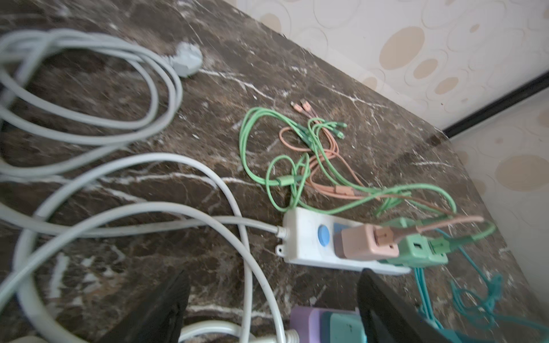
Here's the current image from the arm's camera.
Prompt: How far must the arm move sideways so the gripper is aligned with the white power strip at (x=306, y=248)?
Response: Right by 3.6 centimetres.

Prompt: How far must the jaws travel forward to reach the level of the white power strip at (x=306, y=248)?
Response: 7.8 centimetres.

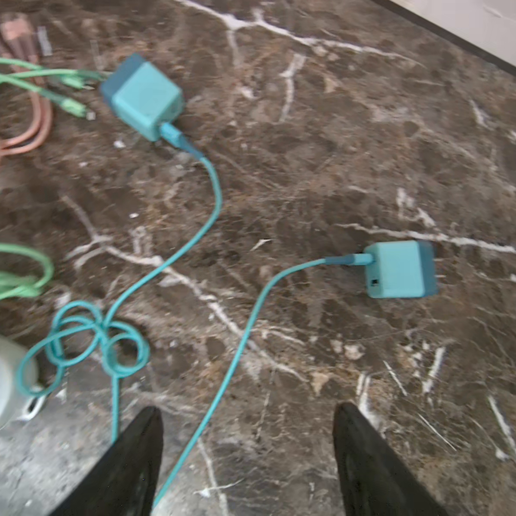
Prompt: How far must the arm move sideways so the gripper is aligned with the teal plug at (x=141, y=93)?
Response: Left by 7.6 centimetres.

Prompt: How far must the jaws travel forward to reach the level of the teal plug at (x=141, y=93)?
Response: 18.0 centimetres.

